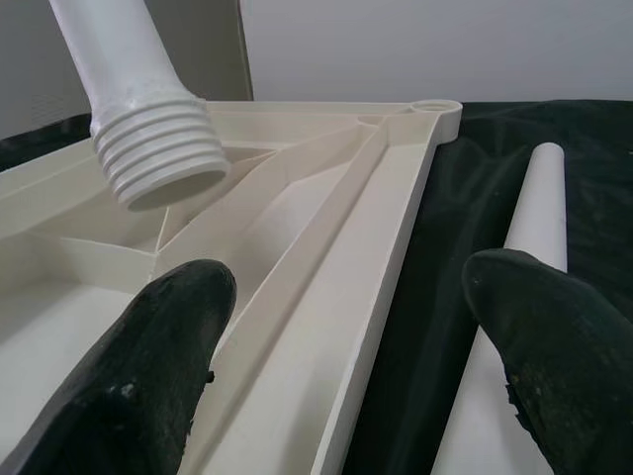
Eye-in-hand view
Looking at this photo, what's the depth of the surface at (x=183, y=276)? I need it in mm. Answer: around 83 mm
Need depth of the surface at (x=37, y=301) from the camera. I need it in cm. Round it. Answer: around 21 cm
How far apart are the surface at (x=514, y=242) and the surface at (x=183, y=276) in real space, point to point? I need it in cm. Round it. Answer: around 16 cm
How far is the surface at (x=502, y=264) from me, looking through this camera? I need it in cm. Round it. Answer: around 9 cm
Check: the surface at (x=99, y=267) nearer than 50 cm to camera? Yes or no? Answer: yes
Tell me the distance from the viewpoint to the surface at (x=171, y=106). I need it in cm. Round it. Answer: around 17 cm
